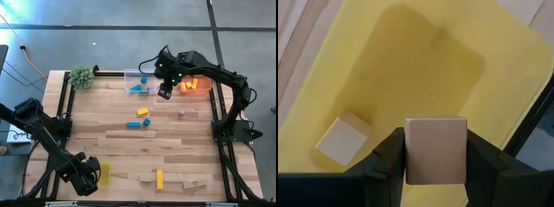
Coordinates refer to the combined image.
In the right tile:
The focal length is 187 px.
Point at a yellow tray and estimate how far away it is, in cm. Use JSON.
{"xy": [402, 75], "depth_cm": 16.8}
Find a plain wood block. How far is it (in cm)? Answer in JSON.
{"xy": [435, 146], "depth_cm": 8.5}
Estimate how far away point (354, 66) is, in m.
0.160
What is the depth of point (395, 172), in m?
0.072
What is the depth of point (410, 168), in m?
0.086
